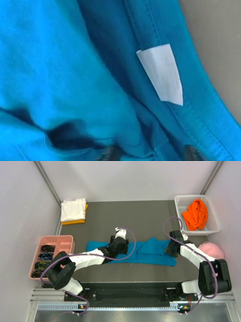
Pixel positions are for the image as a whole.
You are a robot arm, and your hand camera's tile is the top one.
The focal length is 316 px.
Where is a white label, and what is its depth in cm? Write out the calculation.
Location: (160, 74)
Edge pixels: (152, 47), (171, 102)
Apparent size = sqrt((171 - 152)^2 + (102 - 47)^2) = 58 px
Real size ≈ 2.7 cm
Distance = focal length * real size / apparent size = 316 * 2.7 / 58 = 14.7 cm
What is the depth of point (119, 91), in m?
0.13
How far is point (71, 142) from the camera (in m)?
0.15
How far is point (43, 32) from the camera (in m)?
0.12
